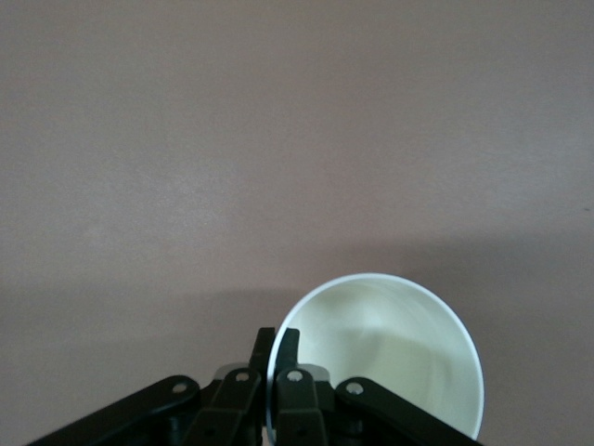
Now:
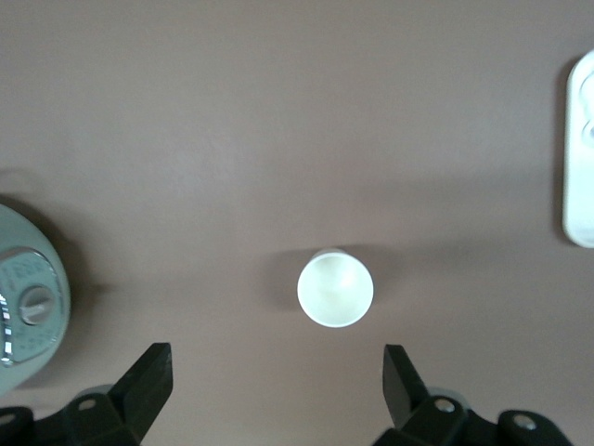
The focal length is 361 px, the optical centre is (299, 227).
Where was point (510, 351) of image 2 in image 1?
out of view
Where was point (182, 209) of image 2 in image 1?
[83, 141]
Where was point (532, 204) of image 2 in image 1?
out of view
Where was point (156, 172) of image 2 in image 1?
[40, 77]
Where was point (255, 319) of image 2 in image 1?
[209, 343]
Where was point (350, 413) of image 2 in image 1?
out of view
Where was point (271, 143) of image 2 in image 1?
[241, 26]
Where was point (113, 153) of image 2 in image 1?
out of view
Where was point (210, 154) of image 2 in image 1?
[136, 46]
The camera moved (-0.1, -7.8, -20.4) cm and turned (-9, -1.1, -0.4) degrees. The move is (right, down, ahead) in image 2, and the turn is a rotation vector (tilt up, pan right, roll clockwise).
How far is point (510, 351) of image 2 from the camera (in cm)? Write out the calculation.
In image 1: out of view, so can't triangulate
Estimated depth ≈ 45.6 cm
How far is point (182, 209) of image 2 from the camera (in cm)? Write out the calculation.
In image 1: (83, 141)
Lens distortion: small
With the camera's turn undone = (83, 141) rotated by (9, 1.1, 0.4) degrees = (82, 78)
Parallax in y = 78 - 209 = -131 px
Pixels from centre = 78 - 227 = -149 px
Depth = (focal length × move down - pixels from centre × move ahead) / parallax = (361 × (-7.8) - (-149) × (-20.4)) / (-131) = (-2815.8 - 3039.6) / (-131) = -5855.4 / (-131) = 44.7 cm
